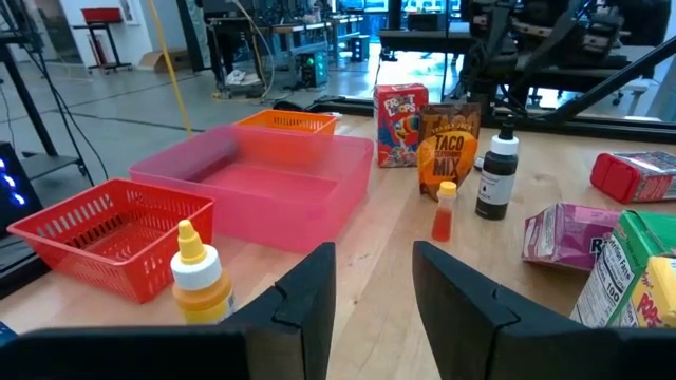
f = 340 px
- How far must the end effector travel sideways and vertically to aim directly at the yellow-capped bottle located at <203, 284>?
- Left by 0.090m, down by 0.062m
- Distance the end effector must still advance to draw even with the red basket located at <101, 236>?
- Around 0.241m
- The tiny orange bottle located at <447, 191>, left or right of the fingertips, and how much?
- Right by 0.095m
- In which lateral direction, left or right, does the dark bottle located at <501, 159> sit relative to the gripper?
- Right
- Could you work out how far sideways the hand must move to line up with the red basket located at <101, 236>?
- Left by 0.277m
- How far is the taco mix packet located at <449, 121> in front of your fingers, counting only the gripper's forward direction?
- Around 0.317m
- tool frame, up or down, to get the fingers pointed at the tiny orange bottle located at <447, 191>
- Down
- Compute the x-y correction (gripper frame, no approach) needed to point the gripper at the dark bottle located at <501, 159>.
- Right by 0.161m, down by 0.036m
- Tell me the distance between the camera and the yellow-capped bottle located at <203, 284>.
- Around 0.198m
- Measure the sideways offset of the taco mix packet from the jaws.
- Right by 0.119m
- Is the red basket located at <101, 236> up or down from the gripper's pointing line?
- Down
